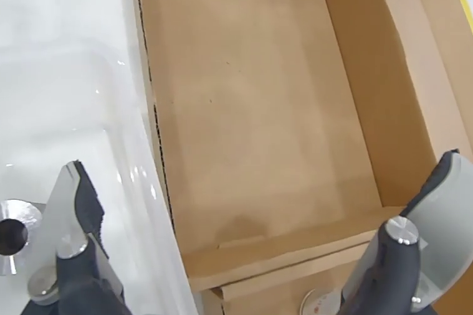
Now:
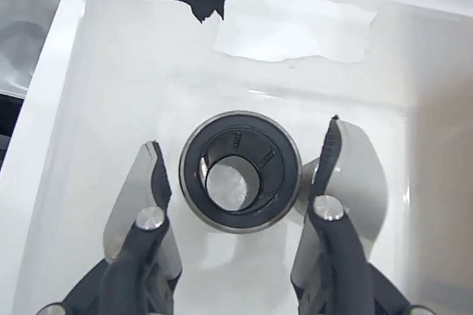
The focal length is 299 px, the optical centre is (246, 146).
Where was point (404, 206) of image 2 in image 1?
[156, 210]
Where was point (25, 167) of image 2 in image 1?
out of view
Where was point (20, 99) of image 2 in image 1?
out of view
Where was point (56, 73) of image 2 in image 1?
out of view
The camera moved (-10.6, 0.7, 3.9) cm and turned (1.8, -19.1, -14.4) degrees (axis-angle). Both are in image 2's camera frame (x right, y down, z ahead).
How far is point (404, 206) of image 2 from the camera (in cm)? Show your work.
Same point in image 1: (156, 210)
Lens distortion: small
With the camera's turn undone = (156, 210) rotated by (-1.8, 19.1, 14.4) degrees = (244, 205)
Parallax in x = 244 - 404 = -160 px
Pixels from centre = 244 - 246 = -2 px
Depth = (focal length * move right - pixels from centre * move ahead) / parallax = (299 * (-10.6) - (-2) * 3.9) / (-160) = (-3169.4 - (-7.8)) / (-160) = -3161.6 / (-160) = 19.8 cm
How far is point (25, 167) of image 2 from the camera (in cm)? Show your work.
Same point in image 1: out of view, so can't triangulate
Depth by eye ≈ 18.5 cm
